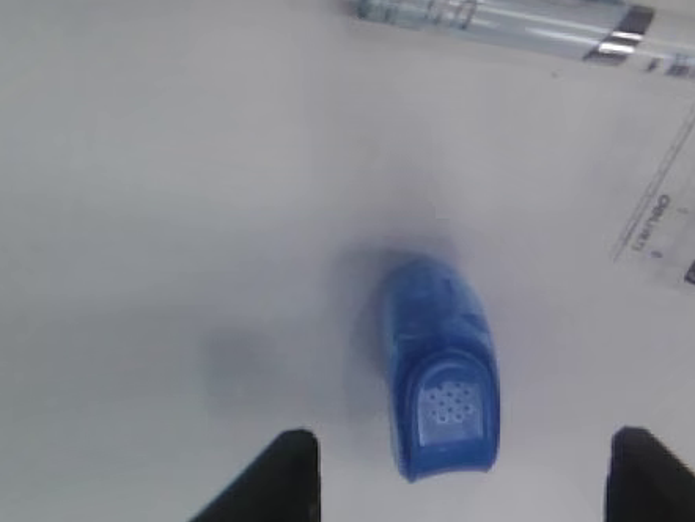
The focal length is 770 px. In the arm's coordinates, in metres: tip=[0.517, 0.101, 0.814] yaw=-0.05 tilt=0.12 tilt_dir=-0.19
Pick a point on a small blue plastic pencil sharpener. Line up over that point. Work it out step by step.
Small blue plastic pencil sharpener: at (437, 387)
Where the gripper would land: (454, 432)
Offset right in the image: about -0.003 m
Offset up in the image: about 0.010 m
Image right, in the arm's axes = (cos(yaw), sin(yaw)) = (cos(-0.05), sin(-0.05)) = (0.999, -0.050)
Image up, in the arm's axes = (-sin(yaw), cos(yaw)) = (0.050, 0.999)
Move = offset right * image right + offset up * image up = -0.003 * (0.999, -0.050) + 0.010 * (0.050, 0.999) = (-0.002, 0.010) m
New position = tip + move = (0.517, 0.101) + (-0.002, 0.010) = (0.515, 0.111) m
Distance to move = sqrt((-0.002)^2 + 0.010^2) = 0.010 m
Lined up before moving (within 0.02 m)? 0.010 < 0.02, so yes
